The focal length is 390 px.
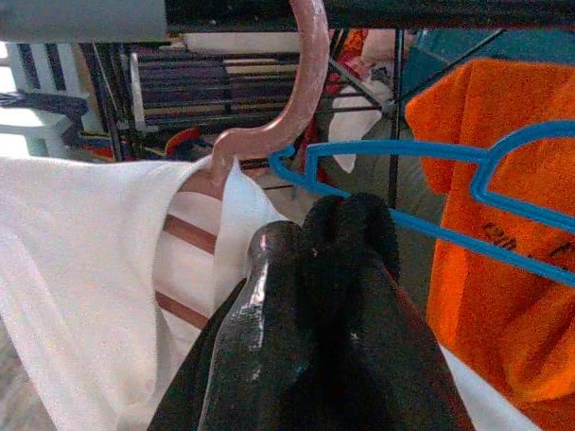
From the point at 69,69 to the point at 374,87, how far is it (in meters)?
0.874

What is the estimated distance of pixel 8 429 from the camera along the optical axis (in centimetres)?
73.0

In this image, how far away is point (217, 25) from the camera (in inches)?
3.64

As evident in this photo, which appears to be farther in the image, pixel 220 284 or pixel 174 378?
pixel 220 284

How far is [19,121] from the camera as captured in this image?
3.303ft

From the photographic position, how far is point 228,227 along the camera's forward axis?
106 mm

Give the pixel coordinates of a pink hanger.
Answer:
(298, 97)

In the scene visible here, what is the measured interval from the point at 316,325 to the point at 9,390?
97.2 cm

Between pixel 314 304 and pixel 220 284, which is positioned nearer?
pixel 314 304

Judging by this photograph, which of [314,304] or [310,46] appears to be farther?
[310,46]

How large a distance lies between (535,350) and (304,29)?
49.0 centimetres

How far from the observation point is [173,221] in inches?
4.52

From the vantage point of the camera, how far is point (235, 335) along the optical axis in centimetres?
6.0

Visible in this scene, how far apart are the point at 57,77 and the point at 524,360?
4.283 feet

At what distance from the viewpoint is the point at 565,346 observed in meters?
0.408

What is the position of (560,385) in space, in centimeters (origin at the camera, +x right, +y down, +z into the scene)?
(29.8, 18.6, 41.7)

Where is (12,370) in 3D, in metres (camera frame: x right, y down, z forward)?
(-0.579, 0.326, 0.802)

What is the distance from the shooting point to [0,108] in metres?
1.042

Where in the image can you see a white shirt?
[85, 267]
